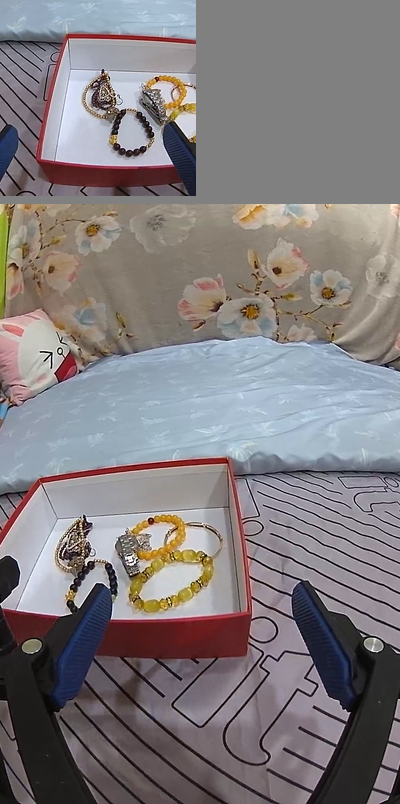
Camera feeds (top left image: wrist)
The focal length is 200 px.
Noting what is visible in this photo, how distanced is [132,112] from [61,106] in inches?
3.58

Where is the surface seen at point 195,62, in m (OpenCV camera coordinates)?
(0.159, -0.054, 0.293)

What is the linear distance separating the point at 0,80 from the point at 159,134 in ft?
0.80

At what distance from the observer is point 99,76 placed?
0.908 feet

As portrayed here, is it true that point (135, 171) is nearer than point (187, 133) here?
Yes

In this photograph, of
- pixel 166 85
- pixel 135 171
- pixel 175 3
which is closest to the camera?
pixel 135 171

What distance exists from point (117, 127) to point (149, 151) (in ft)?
0.16

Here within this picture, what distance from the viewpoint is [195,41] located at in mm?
266

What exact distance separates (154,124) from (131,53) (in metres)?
0.11

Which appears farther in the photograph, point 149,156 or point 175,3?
point 175,3

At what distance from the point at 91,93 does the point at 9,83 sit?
0.13m

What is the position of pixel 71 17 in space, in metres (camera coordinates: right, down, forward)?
(-0.049, -0.148, 0.345)

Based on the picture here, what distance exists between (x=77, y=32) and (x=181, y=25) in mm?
204

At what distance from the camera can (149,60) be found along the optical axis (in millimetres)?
293

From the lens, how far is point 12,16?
0.34 meters

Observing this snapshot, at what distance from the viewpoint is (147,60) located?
11.55 inches

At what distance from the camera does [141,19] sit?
0.35 metres

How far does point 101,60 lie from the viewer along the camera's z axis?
0.29 meters

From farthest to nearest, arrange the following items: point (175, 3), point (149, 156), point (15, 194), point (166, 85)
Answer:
point (175, 3)
point (166, 85)
point (149, 156)
point (15, 194)

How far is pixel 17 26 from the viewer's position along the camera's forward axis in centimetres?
32.2

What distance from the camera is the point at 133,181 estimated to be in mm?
177

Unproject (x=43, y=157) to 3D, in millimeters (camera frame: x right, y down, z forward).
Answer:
(-45, 51, 158)
